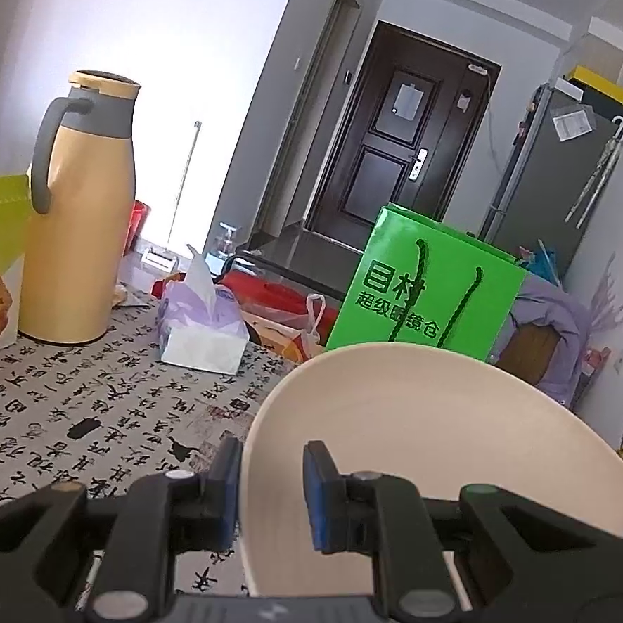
The answer for where the tissue pack is vertically in the image relative to the yellow thermos is down.
To bring the yellow thermos to the horizontal middle of the image, push it to the right.
To place the yellow thermos at the tissue pack, the robot would have to move it horizontally to the right in the image.
For the green bag @ (429, 291) to be centred across the width of the image, it must move to the left.
